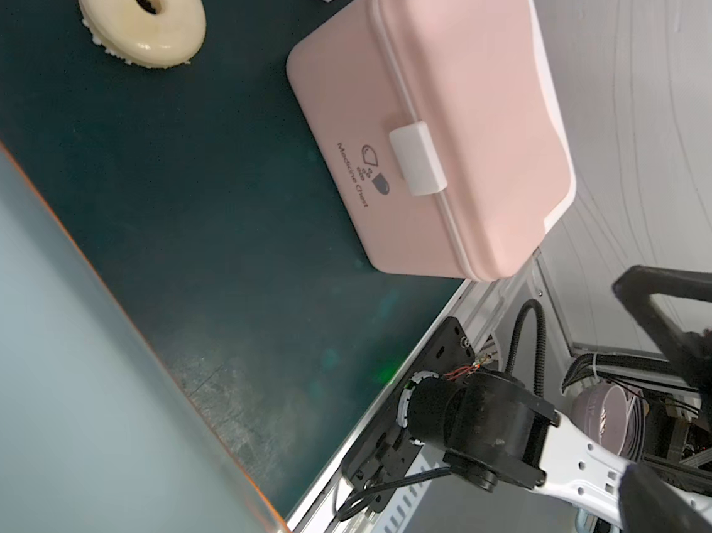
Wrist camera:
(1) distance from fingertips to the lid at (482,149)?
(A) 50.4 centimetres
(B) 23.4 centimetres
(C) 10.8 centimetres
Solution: (B)
